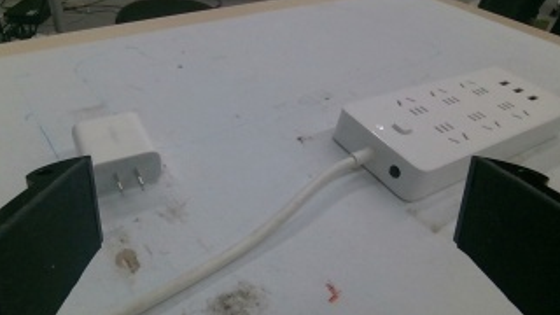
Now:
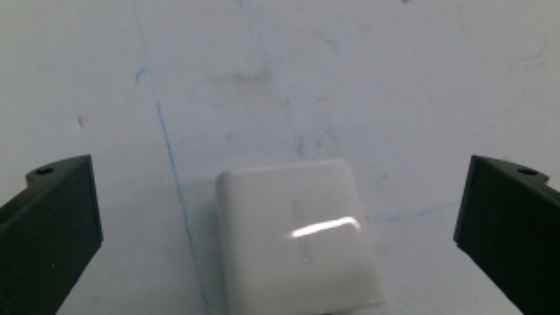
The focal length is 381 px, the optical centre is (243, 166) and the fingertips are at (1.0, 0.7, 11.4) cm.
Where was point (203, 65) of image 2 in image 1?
[65, 107]
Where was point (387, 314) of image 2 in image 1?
[176, 179]
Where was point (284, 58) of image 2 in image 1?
[112, 98]
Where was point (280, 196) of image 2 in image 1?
[102, 127]
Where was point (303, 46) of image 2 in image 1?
[123, 92]
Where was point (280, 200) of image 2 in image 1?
[102, 128]
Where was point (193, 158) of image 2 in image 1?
[62, 142]
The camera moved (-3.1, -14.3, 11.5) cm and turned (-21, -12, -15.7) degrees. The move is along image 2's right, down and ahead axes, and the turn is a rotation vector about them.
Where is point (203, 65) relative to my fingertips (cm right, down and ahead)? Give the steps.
In image 1: (65, 107)
Lens distortion: small
With the camera's turn undone = (65, 107) rotated by (21, 12, 15.7) degrees = (179, -82)
Disparity in y = -82 − 65 = -147 px
Pixels from centre = -82 − 166 = -248 px
Depth = (focal length × move down − pixels from centre × move ahead) ÷ disparity = (381 × (-14.3) − (-248) × 11.5) ÷ (-147) = (-5448.3 − (-2852)) ÷ (-147) = -2596.3 ÷ (-147) = 17.7 cm
Right of the camera = (x − centre x) × depth ÷ focal length = (203 − 243) × 17.7 ÷ 381 = -1.9 cm
Down from the camera = (y − centre y) × depth ÷ focal length = (65 − 166) × 17.7 ÷ 381 = -4.7 cm
Offset = (right, down, depth) − fingertips = (-1.9, -4.7, 17.7) − (1.0, 0.7, 11.4) = (-2.9, -5.4, 6.3) cm
Between the fingers? no
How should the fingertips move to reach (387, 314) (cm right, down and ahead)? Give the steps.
In image 1: (176, 179)
Lens distortion: small
With the camera's turn undone = (176, 179) rotated by (21, 12, 15.7) degrees = (274, 28)
Disparity in y = 28 − 314 = -286 px
Pixels from centre = 28 − 166 = -138 px
Depth = (focal length × move down − pixels from centre × move ahead) ÷ disparity = (381 × (-14.3) − (-138) × 11.5) ÷ (-286) = (-5448.3 − (-1587)) ÷ (-286) = -3861.3 ÷ (-286) = 13.5 cm
Right of the camera = (x − centre x) × depth ÷ focal length = (387 − 243) × 13.5 ÷ 381 = 5.1 cm
Down from the camera = (y − centre y) × depth ÷ focal length = (314 − 166) × 13.5 ÷ 381 = 5.2 cm
Offset = (right, down, depth) − fingertips = (5.1, 5.2, 13.5) − (1.0, 0.7, 11.4) = (4.1, 4.5, 2.1) cm
Between the fingers? no
